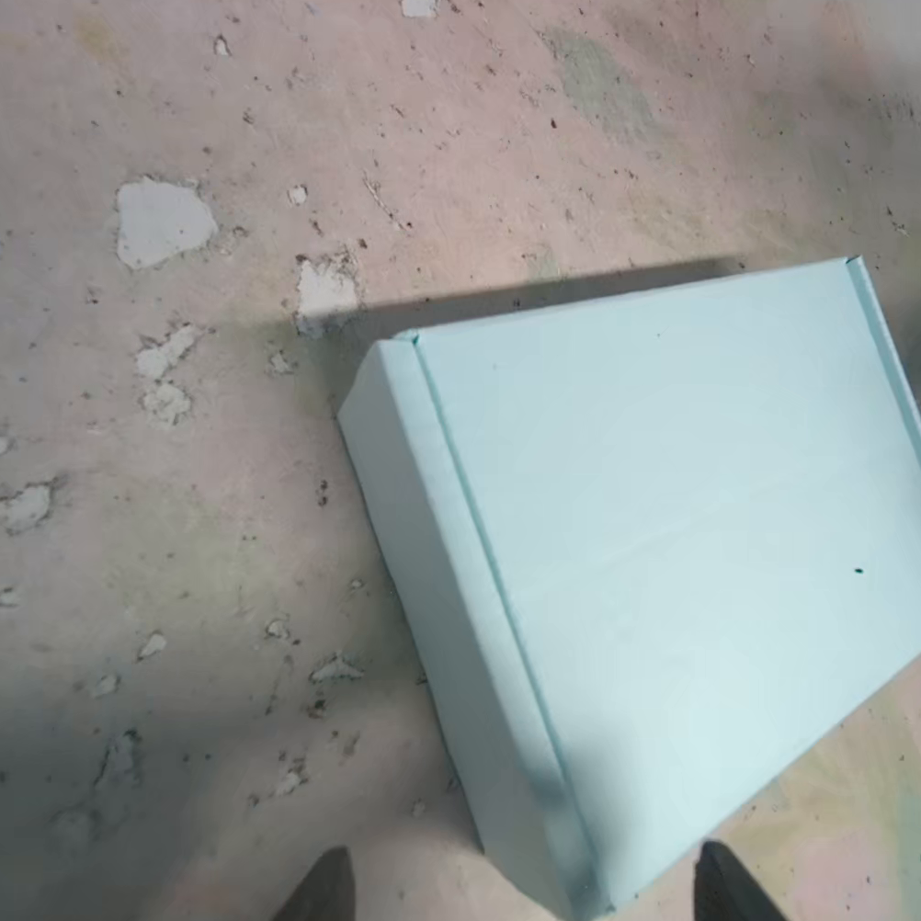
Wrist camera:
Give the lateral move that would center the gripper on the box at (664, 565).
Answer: 1.2in right.
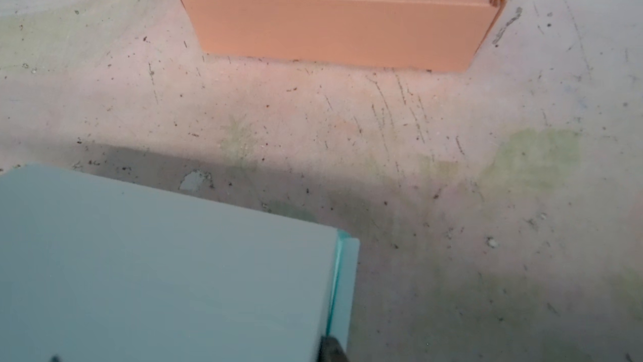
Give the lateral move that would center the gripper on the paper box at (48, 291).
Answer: 2.6in left.
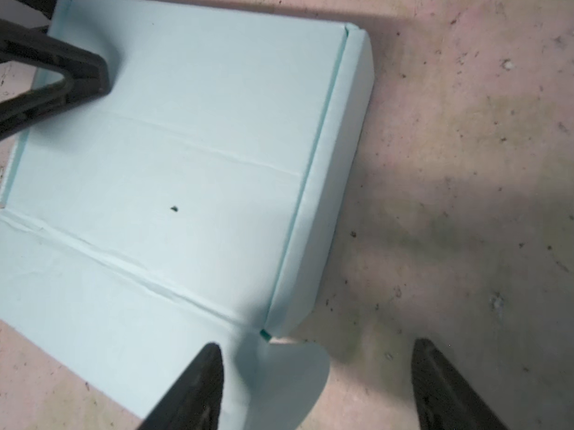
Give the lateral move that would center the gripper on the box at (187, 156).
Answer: 1.8in left.
